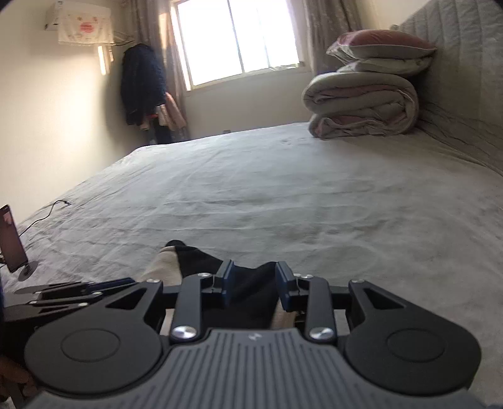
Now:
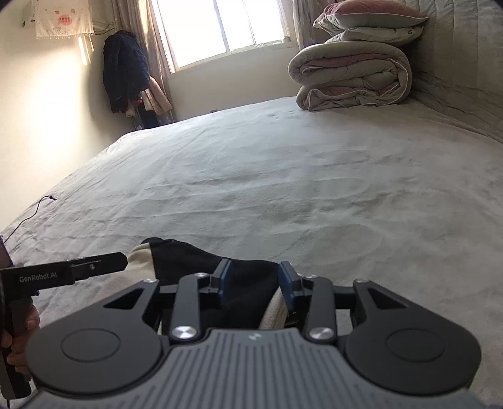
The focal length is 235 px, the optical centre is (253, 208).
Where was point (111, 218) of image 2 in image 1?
[131, 228]
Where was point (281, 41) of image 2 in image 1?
[296, 65]
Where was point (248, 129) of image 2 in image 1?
[262, 153]
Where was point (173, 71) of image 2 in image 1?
[189, 89]
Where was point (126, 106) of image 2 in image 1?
[142, 120]
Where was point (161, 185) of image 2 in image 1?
[180, 202]
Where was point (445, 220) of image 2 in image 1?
[436, 244]
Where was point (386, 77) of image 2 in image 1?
[394, 108]
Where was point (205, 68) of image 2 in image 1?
[220, 88]
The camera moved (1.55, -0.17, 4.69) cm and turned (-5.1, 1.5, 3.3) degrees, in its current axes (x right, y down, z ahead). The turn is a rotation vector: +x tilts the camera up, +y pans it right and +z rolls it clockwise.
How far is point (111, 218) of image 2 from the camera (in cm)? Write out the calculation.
In image 1: (131, 228)
Lens distortion: too large to triangulate
Depth by eye ≈ 44.7 cm
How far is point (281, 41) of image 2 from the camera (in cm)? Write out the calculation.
In image 1: (296, 65)
Lens distortion: too large to triangulate
Depth by eye ≈ 197.3 cm
